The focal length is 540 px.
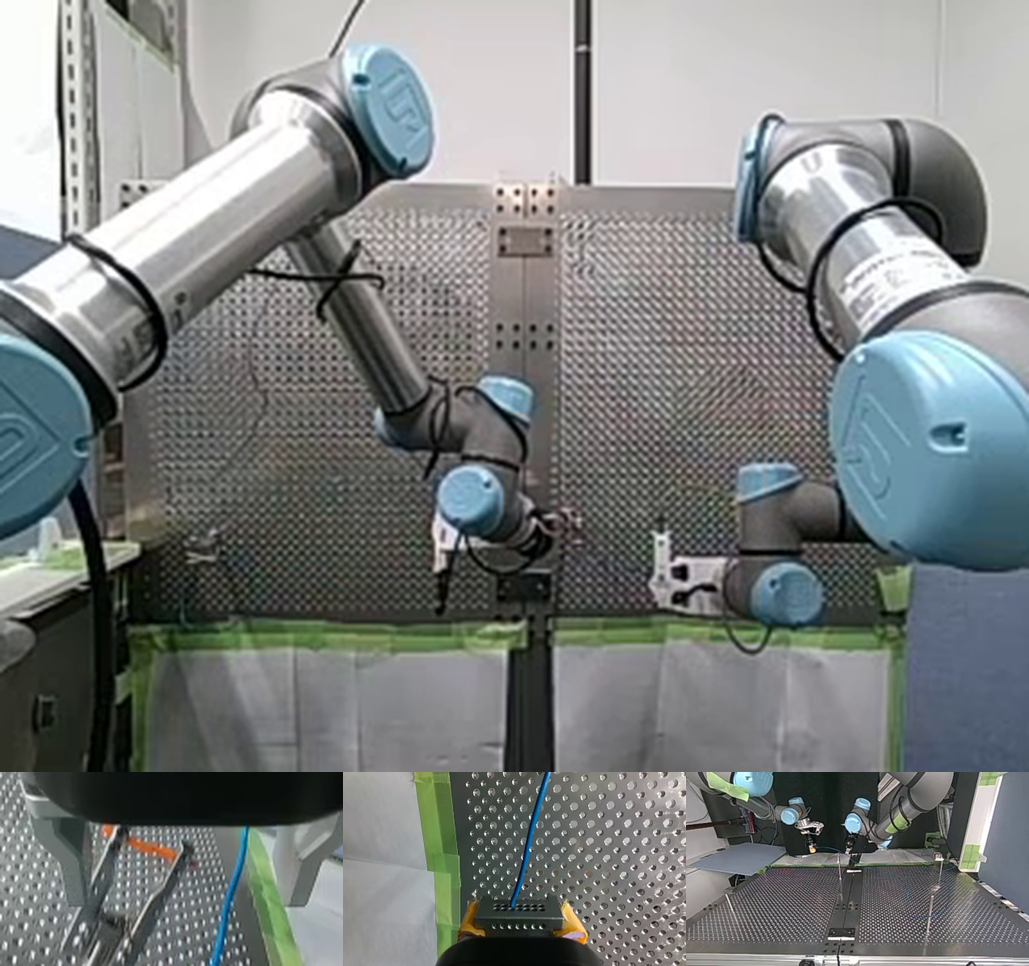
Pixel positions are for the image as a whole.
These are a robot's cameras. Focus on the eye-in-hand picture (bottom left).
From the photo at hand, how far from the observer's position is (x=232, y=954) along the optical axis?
19.70 inches

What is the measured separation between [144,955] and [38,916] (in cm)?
9.0

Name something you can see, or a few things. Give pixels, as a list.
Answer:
- orange-tipped clip (144, 848)
- blue cable (220, 936)

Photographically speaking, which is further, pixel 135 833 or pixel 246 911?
pixel 135 833

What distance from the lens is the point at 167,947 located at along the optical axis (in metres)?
0.467

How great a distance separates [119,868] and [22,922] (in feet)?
0.529

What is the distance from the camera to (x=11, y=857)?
1.573 feet

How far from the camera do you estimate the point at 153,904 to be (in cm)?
21.9

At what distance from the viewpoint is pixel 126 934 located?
22.8 centimetres

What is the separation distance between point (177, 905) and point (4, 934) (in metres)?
0.194

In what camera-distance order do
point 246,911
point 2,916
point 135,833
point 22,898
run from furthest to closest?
1. point 135,833
2. point 246,911
3. point 22,898
4. point 2,916

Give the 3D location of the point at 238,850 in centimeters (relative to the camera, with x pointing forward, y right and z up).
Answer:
(74.8, 9.0, 2.6)

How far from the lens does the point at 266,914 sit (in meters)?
0.607

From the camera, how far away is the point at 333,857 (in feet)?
3.086

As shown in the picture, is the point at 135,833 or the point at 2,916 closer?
the point at 2,916

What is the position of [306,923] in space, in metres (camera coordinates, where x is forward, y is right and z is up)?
(0.640, 0.155, -0.063)

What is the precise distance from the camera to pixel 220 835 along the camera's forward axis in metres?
0.764

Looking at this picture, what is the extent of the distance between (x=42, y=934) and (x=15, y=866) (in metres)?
0.092
